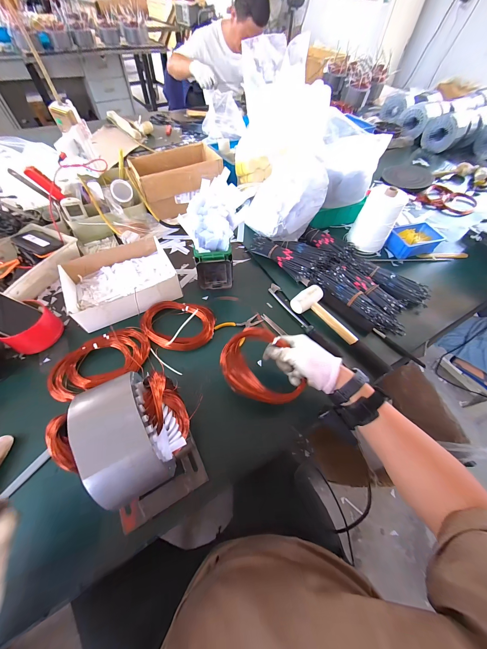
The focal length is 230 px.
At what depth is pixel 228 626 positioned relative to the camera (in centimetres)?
25.7

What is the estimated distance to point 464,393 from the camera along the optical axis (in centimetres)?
140.1

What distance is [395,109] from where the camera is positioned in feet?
4.791

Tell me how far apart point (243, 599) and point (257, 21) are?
2321 millimetres

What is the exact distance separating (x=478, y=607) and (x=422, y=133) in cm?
191.8

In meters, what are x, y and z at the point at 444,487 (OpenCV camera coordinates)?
(0.271, 0.221, 0.314)

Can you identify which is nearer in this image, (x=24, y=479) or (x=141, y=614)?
(x=24, y=479)

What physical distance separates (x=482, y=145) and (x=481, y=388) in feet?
4.843

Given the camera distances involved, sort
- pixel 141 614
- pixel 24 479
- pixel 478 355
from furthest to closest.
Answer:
pixel 478 355 → pixel 141 614 → pixel 24 479

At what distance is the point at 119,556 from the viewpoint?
355mm

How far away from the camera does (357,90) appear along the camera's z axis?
1.561 m

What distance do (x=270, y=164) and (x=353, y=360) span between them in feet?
2.310

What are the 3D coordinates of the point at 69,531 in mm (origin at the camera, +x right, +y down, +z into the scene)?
(-276, 329, 369)

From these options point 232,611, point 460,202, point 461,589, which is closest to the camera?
point 461,589

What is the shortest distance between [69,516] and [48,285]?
54.6 cm

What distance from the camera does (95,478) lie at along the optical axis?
0.800 ft

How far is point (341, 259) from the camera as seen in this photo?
0.702m

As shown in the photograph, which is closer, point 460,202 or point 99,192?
point 99,192

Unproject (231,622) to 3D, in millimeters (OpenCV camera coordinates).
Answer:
(-13, 335, 261)

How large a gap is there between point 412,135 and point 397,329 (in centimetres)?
148.4

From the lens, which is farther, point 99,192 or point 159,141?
point 159,141

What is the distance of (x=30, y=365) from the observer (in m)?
0.520

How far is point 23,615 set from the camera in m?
0.309
